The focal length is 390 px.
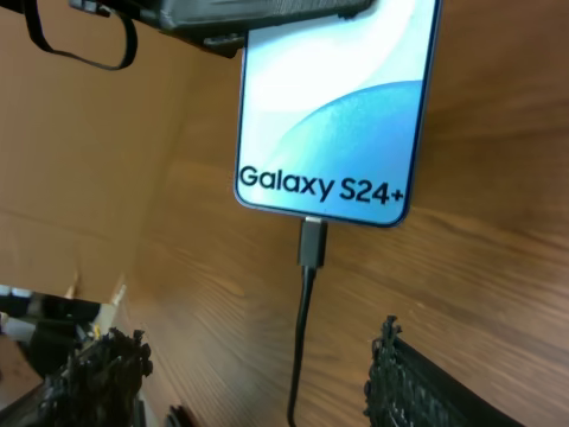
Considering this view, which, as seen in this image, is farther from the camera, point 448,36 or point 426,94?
point 448,36

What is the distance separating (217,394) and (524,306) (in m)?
0.388

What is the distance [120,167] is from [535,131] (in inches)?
30.32

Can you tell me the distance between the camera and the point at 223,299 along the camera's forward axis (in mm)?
568

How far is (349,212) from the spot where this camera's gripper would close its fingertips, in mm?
79

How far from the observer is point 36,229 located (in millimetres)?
748

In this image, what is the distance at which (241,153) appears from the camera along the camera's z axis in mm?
168

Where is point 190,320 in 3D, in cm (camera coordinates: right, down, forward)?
(-15.4, 17.5, 61.9)

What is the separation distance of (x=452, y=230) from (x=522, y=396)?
132mm

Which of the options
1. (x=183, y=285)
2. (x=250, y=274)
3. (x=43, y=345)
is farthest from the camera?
(x=43, y=345)

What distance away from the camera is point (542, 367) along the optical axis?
0.268m

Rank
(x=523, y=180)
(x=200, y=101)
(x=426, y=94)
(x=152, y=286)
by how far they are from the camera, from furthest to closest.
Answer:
(x=200, y=101), (x=152, y=286), (x=523, y=180), (x=426, y=94)

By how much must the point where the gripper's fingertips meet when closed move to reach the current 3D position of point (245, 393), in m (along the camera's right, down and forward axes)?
(-0.042, 0.188, 0.378)

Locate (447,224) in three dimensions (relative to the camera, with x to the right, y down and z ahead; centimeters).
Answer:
(14.3, 1.0, 34.7)

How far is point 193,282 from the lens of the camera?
64.6 centimetres

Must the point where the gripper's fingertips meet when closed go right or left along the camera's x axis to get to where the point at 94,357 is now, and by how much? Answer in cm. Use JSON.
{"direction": "left", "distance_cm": 3.1}

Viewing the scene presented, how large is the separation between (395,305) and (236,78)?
0.568 meters

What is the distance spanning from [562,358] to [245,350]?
13.41 inches

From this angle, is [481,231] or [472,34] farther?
[472,34]

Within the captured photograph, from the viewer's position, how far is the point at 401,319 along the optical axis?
352mm

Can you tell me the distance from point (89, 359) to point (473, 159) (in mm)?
350

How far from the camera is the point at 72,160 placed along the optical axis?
0.770 metres

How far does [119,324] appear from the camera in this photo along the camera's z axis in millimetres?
838

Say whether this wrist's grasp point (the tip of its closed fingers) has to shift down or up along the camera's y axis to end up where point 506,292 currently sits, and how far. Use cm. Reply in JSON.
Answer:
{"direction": "down", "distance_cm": 2.5}

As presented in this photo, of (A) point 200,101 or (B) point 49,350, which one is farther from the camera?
(B) point 49,350

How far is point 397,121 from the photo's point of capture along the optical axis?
0.482ft

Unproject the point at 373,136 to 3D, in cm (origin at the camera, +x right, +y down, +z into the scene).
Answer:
(3.4, -3.0, 15.1)
